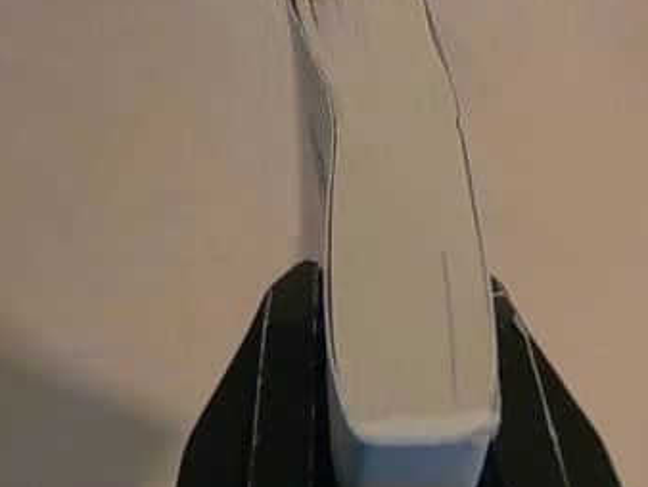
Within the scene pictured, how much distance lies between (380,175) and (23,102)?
0.504 m

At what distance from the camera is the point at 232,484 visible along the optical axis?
0.227 feet

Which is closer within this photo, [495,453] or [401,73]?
[495,453]

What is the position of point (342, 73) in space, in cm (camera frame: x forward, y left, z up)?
(9.7, -0.2, 2.1)

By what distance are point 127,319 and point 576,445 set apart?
419 mm

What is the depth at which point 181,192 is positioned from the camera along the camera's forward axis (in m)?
0.527

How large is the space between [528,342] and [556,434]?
0.012 meters

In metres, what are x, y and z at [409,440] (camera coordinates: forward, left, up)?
(0.066, -0.007, -0.016)

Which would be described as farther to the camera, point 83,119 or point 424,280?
point 83,119

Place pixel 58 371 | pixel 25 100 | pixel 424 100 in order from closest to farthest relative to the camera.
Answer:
pixel 424 100 < pixel 58 371 < pixel 25 100

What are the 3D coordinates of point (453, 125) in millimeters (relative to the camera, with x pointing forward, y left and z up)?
(92, -15, 14)

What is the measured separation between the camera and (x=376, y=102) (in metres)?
0.094

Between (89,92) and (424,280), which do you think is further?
(89,92)

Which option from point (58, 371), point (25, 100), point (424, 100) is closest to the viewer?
point (424, 100)

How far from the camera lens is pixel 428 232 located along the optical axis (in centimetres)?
8.0

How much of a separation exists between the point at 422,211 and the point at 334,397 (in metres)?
0.023

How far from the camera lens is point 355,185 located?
0.084 metres

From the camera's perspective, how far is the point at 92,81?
22.00 inches

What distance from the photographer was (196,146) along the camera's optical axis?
55.1cm

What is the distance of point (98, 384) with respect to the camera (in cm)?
44.3

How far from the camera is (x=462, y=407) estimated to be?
0.222 feet

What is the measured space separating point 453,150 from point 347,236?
1.9 centimetres

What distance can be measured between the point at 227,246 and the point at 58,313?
11.2cm
